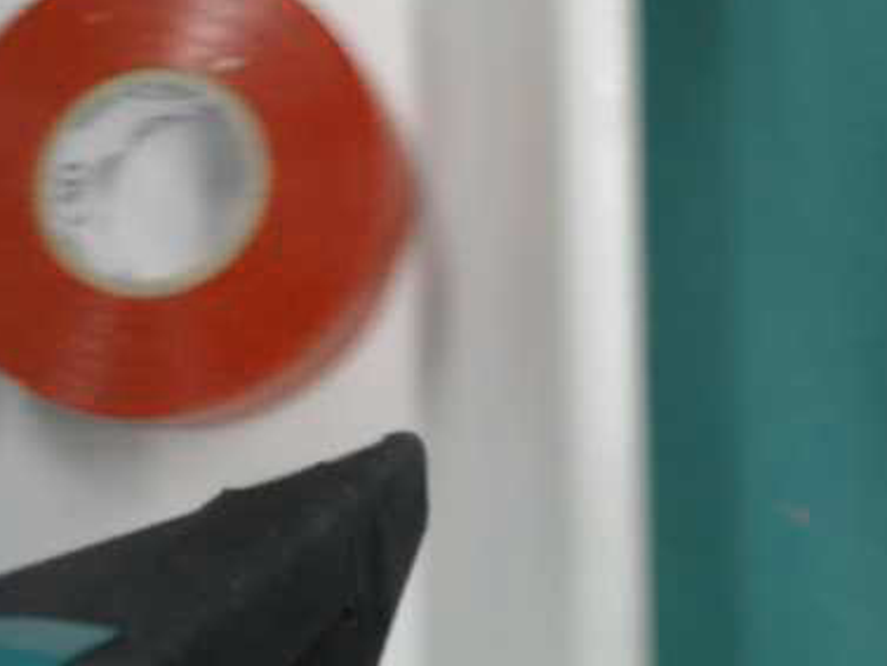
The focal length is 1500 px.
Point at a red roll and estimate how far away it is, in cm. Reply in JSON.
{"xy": [144, 45], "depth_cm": 23.3}
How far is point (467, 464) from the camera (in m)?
0.24
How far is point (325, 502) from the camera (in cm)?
13.7
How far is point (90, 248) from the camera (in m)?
0.24
